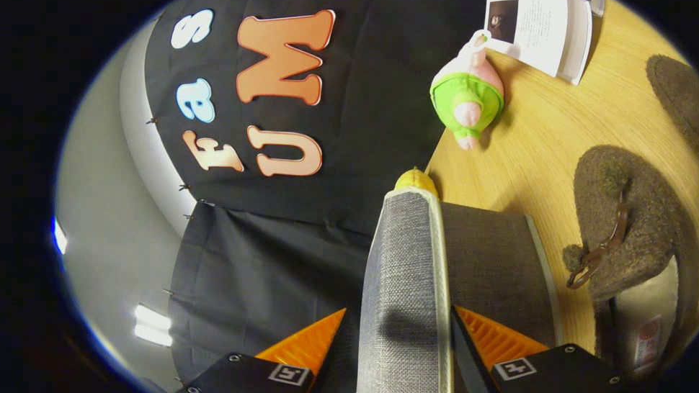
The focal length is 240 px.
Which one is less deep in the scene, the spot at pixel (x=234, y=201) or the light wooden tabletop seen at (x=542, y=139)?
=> light wooden tabletop seen at (x=542, y=139)
